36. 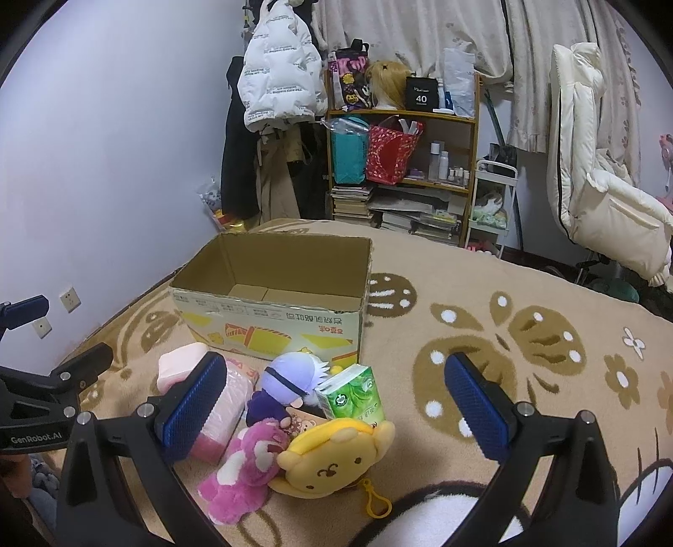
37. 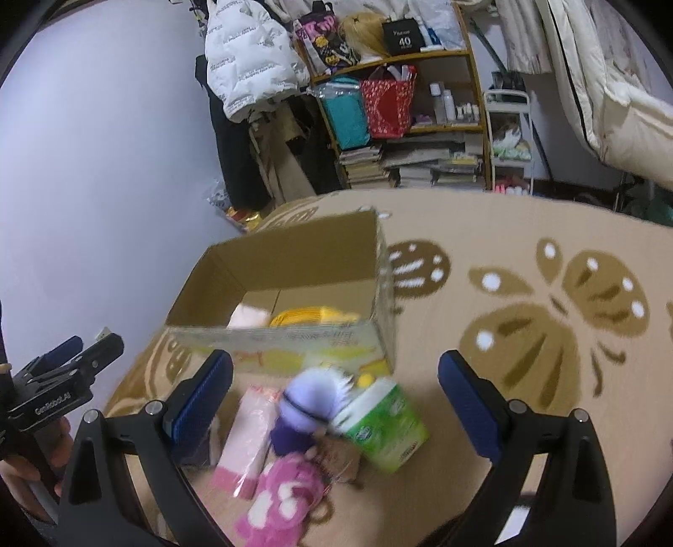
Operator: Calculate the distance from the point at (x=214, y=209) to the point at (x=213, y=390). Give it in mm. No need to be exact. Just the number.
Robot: 1356
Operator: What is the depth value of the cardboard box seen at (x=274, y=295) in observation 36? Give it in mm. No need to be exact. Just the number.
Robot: 431
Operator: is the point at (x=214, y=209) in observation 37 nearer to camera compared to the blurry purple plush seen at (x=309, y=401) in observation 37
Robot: no
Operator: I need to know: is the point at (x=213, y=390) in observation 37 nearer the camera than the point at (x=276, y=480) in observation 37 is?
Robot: yes
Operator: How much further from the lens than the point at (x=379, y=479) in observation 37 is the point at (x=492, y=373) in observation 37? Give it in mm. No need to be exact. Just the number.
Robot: 34
